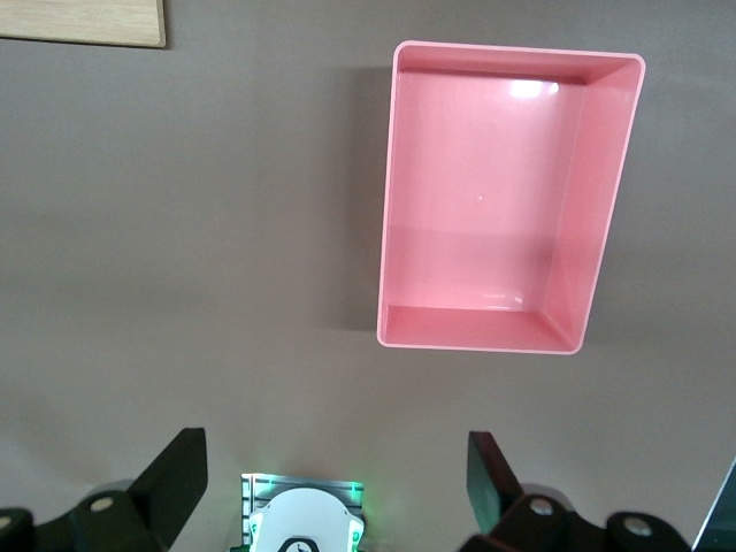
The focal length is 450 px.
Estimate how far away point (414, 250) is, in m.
0.578
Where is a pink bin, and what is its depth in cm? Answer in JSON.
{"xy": [495, 197], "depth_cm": 55.5}
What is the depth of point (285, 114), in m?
0.528
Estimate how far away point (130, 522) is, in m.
0.100
